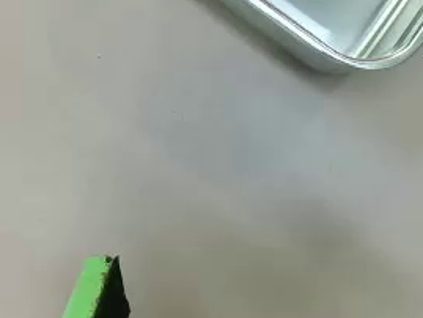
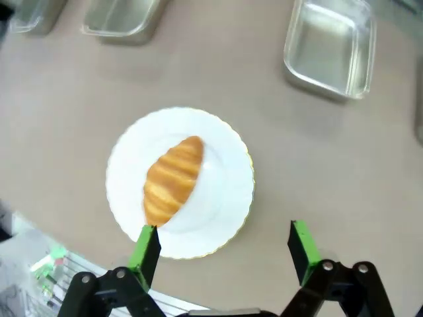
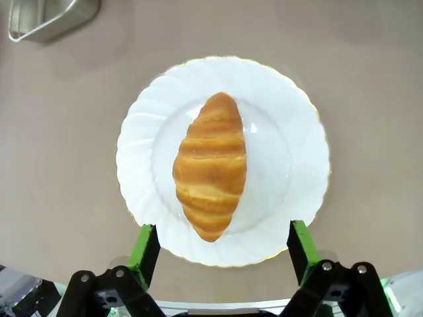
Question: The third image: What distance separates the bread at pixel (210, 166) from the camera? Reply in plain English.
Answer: Along the camera's viewing axis, the bread at pixel (210, 166) is 0.203 metres out.

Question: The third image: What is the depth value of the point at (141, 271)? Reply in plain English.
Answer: The point at (141, 271) sits 0.102 metres from the camera.

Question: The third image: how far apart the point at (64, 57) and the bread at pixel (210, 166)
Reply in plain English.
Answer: The distance of the point at (64, 57) from the bread at pixel (210, 166) is about 0.237 metres.

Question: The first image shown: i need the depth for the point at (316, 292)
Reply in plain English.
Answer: The point at (316, 292) sits 0.254 metres from the camera.

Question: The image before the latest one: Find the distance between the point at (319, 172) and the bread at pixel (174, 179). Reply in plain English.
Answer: The segment joining the point at (319, 172) and the bread at pixel (174, 179) has a length of 0.210 metres.

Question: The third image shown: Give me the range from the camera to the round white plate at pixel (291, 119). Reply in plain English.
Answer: The scene depth at the round white plate at pixel (291, 119) is 0.218 metres.

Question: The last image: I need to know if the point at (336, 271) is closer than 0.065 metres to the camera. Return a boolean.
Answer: false

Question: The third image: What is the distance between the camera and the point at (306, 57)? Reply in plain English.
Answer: The distance from the camera to the point at (306, 57) comes out to 0.213 metres.

